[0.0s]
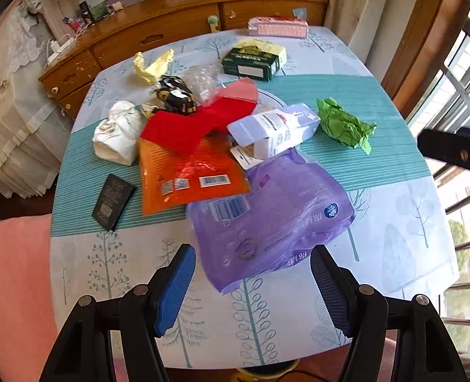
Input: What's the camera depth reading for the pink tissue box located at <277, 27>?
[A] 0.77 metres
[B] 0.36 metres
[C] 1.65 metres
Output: B
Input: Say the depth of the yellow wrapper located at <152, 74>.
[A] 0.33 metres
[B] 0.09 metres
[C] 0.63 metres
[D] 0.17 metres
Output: A
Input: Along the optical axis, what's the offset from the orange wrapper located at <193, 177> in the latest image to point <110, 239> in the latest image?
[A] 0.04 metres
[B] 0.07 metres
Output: A
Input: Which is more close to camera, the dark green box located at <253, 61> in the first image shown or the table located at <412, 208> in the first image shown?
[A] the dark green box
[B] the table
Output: B
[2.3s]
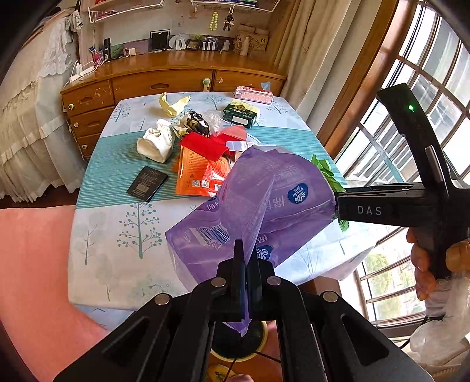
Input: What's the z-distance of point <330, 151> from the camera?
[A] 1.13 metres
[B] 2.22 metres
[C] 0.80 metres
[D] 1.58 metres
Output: C
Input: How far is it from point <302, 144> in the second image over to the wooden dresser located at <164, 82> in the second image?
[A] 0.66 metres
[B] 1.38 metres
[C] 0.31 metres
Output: A
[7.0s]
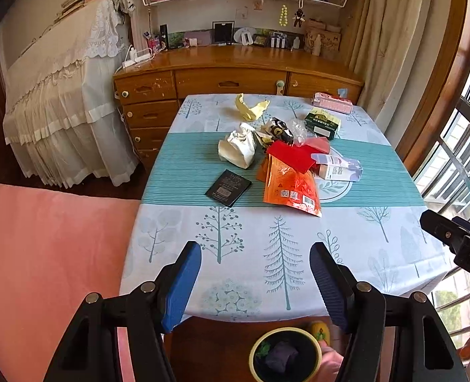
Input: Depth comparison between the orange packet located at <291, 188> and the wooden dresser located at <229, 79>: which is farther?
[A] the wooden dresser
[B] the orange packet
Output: A
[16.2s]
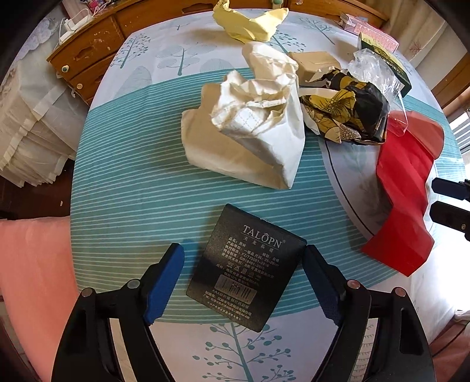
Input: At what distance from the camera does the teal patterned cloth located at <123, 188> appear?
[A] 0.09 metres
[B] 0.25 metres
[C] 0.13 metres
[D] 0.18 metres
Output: C
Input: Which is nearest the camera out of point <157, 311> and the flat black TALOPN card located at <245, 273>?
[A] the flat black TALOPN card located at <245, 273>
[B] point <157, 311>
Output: B
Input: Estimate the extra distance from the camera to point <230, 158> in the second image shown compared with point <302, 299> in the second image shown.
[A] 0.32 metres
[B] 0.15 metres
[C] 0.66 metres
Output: A
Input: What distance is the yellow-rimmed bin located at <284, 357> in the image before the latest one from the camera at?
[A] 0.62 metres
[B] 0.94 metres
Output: A
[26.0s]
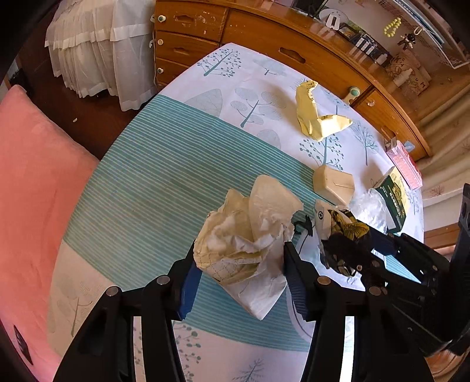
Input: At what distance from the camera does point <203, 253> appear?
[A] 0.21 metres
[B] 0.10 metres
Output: B
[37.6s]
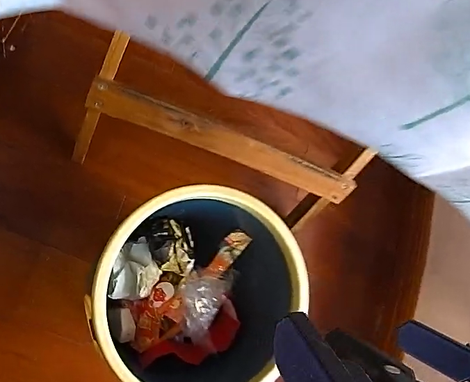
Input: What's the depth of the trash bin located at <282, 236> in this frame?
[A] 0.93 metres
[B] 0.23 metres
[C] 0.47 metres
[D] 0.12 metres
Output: C
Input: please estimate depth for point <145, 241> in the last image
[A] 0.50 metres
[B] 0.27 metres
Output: A
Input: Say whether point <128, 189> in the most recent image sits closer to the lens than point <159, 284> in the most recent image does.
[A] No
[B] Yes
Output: A
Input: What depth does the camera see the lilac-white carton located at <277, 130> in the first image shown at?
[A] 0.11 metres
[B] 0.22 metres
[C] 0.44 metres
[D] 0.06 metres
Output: B
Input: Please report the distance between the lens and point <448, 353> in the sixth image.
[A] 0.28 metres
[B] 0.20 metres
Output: B
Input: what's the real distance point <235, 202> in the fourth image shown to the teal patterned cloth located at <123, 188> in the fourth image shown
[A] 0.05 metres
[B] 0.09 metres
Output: B
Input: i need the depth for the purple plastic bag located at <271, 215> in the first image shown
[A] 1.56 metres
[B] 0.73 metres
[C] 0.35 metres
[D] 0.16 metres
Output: D
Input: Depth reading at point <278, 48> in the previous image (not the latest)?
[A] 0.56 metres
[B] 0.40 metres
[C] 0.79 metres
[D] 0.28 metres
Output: B
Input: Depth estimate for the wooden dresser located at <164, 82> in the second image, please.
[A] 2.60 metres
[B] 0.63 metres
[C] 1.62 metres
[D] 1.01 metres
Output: B
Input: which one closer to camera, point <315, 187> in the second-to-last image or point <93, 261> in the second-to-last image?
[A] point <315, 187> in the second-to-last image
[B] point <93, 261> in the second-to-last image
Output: B
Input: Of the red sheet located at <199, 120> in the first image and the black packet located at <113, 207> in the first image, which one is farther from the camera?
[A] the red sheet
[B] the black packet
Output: B
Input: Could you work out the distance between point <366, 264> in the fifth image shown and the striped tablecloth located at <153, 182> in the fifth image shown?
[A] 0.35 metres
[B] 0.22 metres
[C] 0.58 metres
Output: B
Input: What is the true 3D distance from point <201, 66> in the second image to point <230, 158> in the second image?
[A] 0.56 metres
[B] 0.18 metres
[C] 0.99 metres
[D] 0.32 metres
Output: A
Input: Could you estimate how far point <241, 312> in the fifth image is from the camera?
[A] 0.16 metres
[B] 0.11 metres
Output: A
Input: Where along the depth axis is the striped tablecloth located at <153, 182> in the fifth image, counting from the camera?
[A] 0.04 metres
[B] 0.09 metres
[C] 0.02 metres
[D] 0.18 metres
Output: D
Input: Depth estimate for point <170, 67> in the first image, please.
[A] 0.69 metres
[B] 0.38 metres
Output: B
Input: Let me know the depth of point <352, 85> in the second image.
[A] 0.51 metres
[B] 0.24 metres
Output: A
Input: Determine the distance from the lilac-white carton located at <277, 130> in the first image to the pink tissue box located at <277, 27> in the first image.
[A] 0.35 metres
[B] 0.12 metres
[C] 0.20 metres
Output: A
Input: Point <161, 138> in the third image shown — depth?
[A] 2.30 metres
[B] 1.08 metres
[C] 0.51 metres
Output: B
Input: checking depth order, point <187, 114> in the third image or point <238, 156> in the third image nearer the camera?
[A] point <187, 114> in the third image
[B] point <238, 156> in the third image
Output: B
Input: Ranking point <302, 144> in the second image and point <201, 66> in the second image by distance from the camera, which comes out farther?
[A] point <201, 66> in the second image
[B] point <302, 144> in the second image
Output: A
